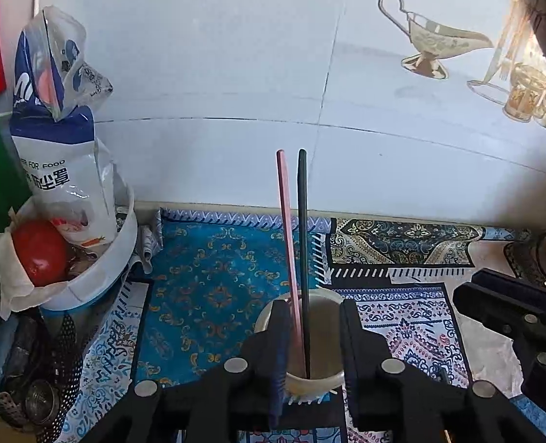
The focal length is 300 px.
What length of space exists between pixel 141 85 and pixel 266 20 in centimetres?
15.0

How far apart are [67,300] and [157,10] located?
0.983 ft

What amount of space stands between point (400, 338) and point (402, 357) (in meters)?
0.025

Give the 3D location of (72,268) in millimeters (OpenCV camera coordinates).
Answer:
(-229, 49, 279)

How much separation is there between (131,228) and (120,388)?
0.597 feet

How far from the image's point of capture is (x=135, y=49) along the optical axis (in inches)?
9.92

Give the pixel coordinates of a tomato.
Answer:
(41, 259)

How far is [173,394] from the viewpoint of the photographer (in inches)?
2.79

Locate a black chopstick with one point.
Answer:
(303, 237)

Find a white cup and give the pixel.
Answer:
[315,380]

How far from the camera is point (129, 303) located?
33.9cm

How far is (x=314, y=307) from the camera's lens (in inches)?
10.17

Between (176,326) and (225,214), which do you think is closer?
(176,326)

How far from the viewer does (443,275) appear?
385mm

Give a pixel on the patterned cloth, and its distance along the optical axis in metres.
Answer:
(208, 290), 0.360 metres

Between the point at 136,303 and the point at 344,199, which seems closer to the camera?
the point at 136,303

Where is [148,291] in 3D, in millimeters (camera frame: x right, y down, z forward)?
(-162, 87, 354)

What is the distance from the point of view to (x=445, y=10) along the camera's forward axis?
199 mm

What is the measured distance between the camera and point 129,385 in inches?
10.55

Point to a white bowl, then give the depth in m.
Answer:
[111,271], 0.279 m

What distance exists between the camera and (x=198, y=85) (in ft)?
0.937

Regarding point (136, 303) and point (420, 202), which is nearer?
point (136, 303)
